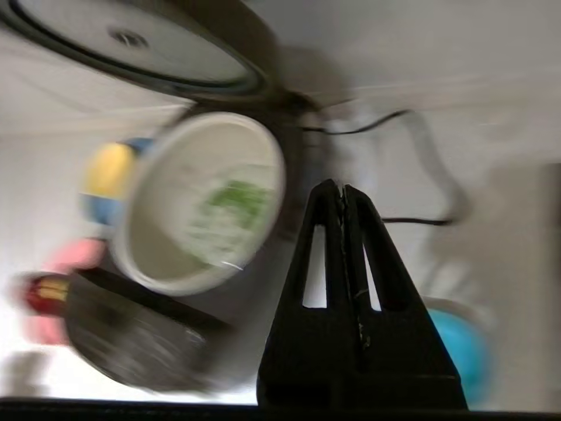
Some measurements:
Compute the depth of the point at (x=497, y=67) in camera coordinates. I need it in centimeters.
46.2 centimeters.

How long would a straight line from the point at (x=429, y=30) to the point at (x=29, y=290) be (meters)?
0.750 meters.

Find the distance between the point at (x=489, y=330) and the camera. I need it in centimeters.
42.0 centimeters.

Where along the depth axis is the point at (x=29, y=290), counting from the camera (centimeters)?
68.5 centimeters.

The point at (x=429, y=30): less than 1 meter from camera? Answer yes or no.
Yes.

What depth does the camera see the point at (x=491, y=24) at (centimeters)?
41.3 centimeters.

